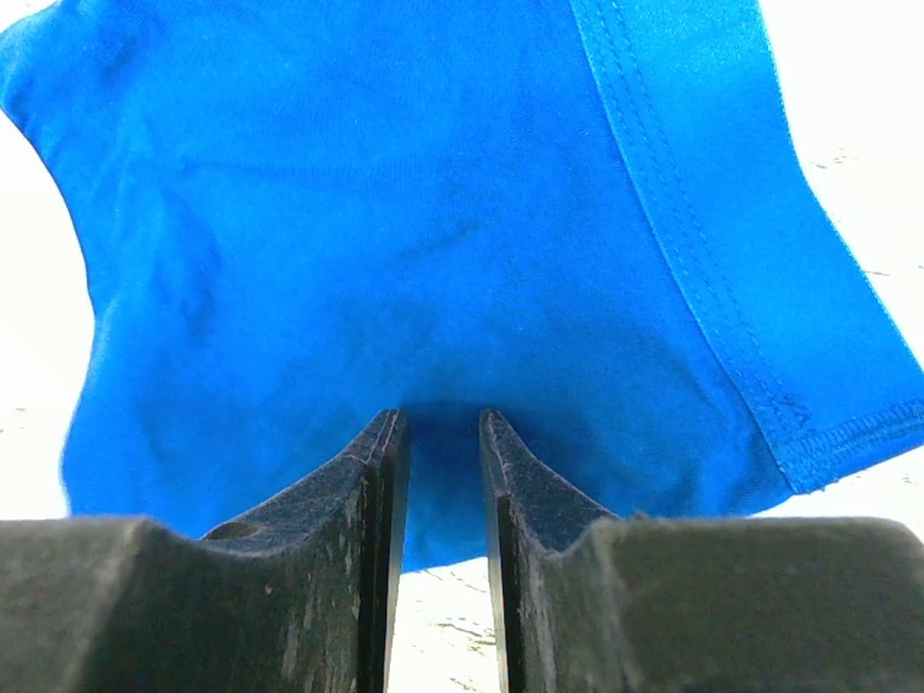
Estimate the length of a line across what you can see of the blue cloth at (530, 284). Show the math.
Actual span ≈ 20.4 cm
Edge pixels: (88, 284), (866, 284)
Span in the image = 866 - 88 = 778 px
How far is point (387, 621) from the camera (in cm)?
11.3
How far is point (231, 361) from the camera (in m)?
0.162
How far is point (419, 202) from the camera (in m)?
0.134
